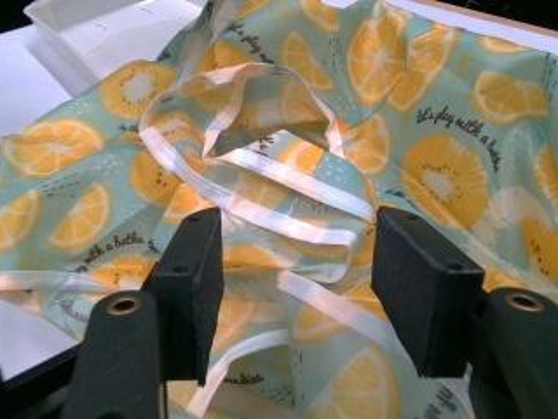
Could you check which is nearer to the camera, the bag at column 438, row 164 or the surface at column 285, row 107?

the bag at column 438, row 164

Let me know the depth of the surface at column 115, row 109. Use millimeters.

218 millimeters

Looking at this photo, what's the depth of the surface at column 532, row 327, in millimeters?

58 millimeters

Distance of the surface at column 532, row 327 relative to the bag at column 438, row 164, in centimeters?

12.0 centimeters

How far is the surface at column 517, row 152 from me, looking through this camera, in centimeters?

14.4 centimeters

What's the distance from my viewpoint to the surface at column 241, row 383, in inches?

5.6 inches

